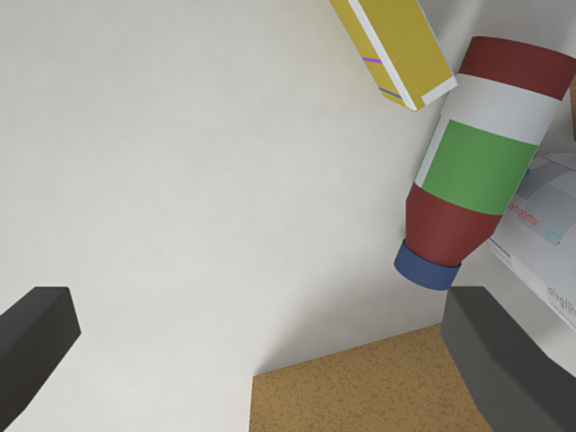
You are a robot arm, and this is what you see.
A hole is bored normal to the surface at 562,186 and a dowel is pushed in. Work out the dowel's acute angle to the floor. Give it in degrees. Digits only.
0
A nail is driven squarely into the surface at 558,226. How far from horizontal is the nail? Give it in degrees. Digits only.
0
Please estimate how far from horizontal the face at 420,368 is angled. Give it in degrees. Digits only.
90
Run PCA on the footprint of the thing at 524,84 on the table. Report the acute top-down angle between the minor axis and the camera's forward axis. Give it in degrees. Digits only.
75
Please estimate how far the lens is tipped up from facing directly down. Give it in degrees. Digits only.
23
